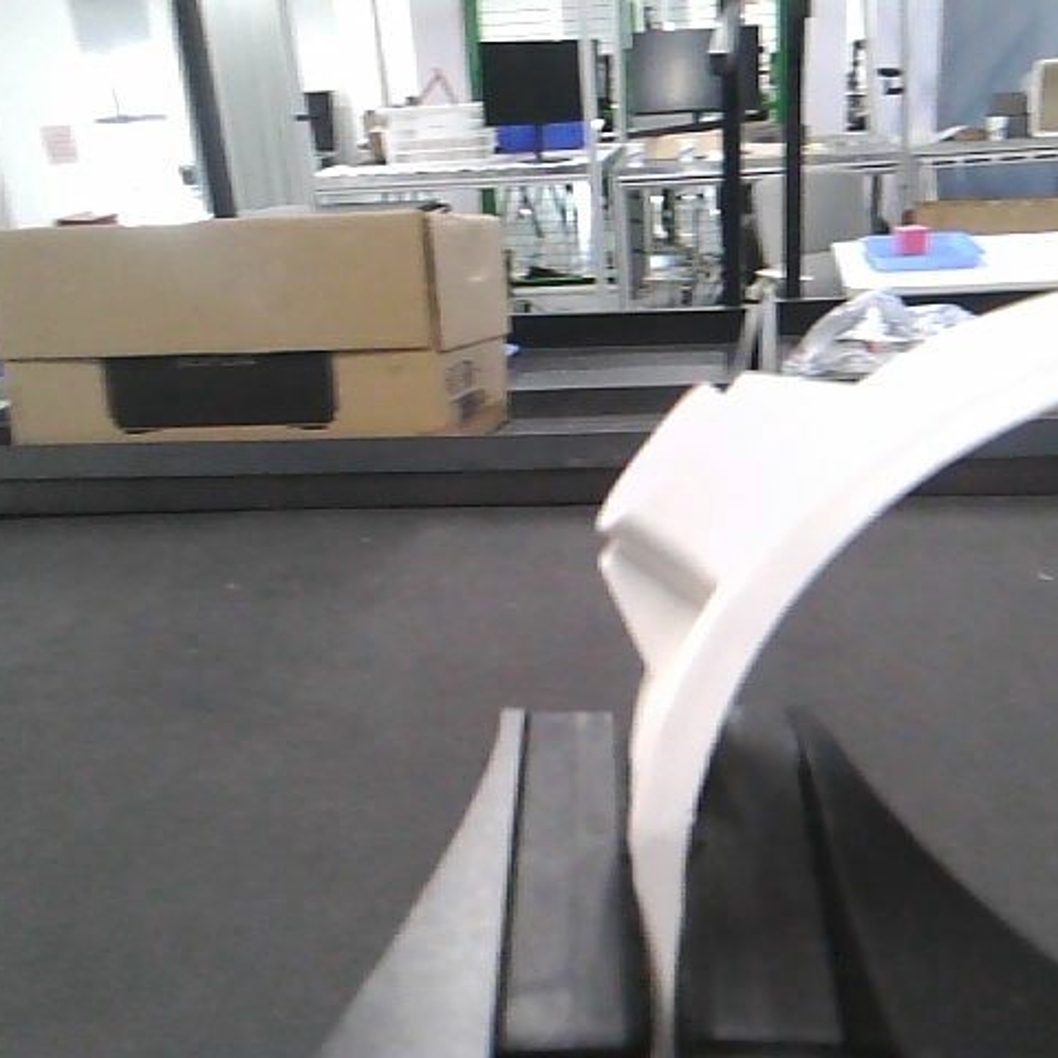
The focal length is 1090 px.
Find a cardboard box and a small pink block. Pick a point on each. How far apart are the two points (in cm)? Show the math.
Cardboard box: at (384, 391), depth ≈ 106.4 cm
Small pink block: at (909, 236), depth ≈ 214.9 cm
Difference across the image ≈ 86.4 cm
Depth difference = 214.9 − 106.4 = 108.5 cm
Straight-line distance = √(difference across the image² + depth difference²) = √(86.4² + 108.5²) = 138.7 cm
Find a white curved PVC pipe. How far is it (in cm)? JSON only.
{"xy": [768, 472], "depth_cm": 9.1}
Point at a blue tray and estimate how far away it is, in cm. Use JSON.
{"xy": [953, 247], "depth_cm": 215.0}
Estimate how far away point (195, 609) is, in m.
0.92
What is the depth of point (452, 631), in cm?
85.1
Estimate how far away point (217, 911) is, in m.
0.59
